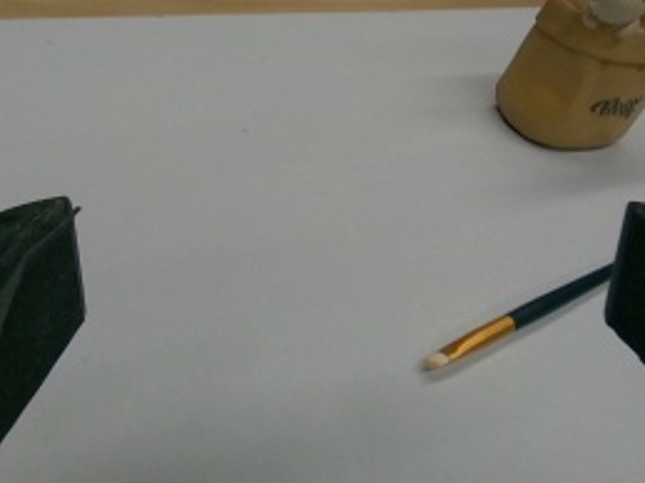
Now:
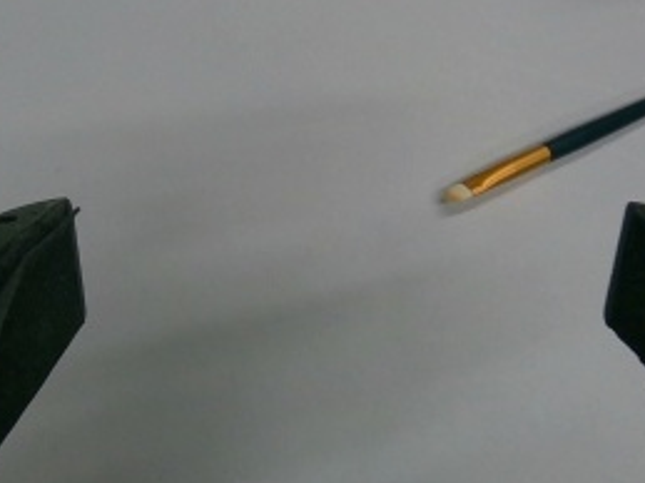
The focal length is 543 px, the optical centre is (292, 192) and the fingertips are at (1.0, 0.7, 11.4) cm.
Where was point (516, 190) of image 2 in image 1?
[490, 356]
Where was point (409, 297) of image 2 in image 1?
[404, 460]
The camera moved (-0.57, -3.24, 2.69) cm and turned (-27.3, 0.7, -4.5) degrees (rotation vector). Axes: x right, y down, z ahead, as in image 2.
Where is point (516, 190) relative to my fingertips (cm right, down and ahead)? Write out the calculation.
In image 1: (490, 356)
Lens distortion: small
With the camera's turn undone = (490, 356) rotated by (27.3, -0.7, 4.5) degrees = (473, 106)
Parallax in y = 106 - 190 = -84 px
Pixels from centre = 106 - 192 = -86 px
Depth = (focal length · move down - pixels from centre · move ahead) / parallax = (543 · (-3.24) - (-86) · 2.69) / (-84) = (-1759.32 - (-231.34)) / (-84) = -1527.98 / (-84) = 18.2 cm
Right of the camera = (x - centre x) · depth / focal length = (516 - 292) · 18.2 / 543 = 7.5 cm
Down from the camera = (y - centre y) · depth / focal length = (190 - 192) · 18.2 / 543 = -0.1 cm
From the fingertips = (right, down, depth) - fingertips = (7.5, -0.1, 18.2) - (1.0, 0.7, 11.4) = (6.5, -0.8, 6.8) cm
Between the fingers? no
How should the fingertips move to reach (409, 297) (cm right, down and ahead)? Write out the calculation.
In image 1: (404, 460)
Lens distortion: small
With the camera's turn undone = (404, 460) rotated by (27.3, -0.7, 4.5) degrees = (376, 189)
Parallax in y = 189 - 297 = -108 px
Pixels from centre = 189 - 192 = -3 px
Depth = (focal length · move down - pixels from centre · move ahead) / parallax = (543 · (-3.24) - (-3) · 2.69) / (-108) = (-1759.32 - (-8.07)) / (-108) = -1751.25 / (-108) = 16.2 cm
Right of the camera = (x - centre x) · depth / focal length = (409 - 292) · 16.2 / 543 = 3.5 cm
Down from the camera = (y - centre y) · depth / focal length = (297 - 192) · 16.2 / 543 = 3.1 cm
From the fingertips = (right, down, depth) - fingertips = (3.5, 3.1, 16.2) - (1.0, 0.7, 11.4) = (2.5, 2.4, 4.8) cm
Between the fingers? no
